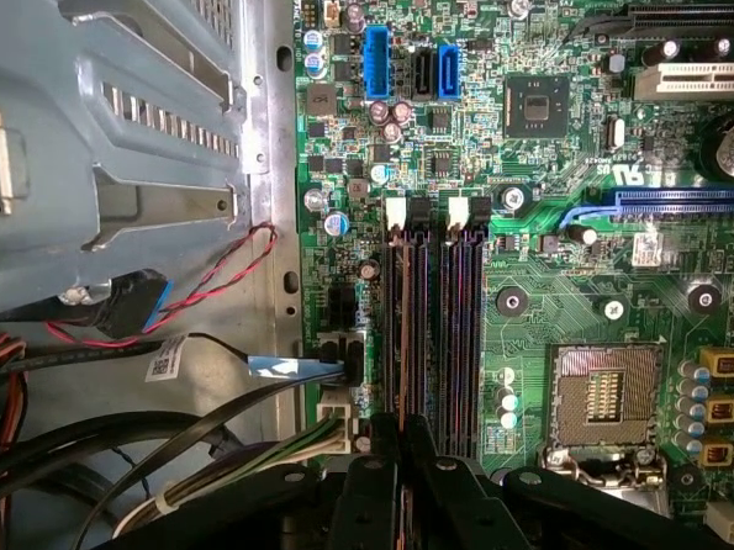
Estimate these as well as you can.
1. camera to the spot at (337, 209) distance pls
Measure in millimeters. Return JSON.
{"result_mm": 178}
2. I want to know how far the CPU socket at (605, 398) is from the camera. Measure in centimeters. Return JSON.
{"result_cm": 19.1}
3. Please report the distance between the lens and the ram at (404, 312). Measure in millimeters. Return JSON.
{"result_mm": 175}
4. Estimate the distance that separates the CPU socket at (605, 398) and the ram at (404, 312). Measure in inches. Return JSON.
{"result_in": 3.5}
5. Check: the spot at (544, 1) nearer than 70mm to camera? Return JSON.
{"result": false}
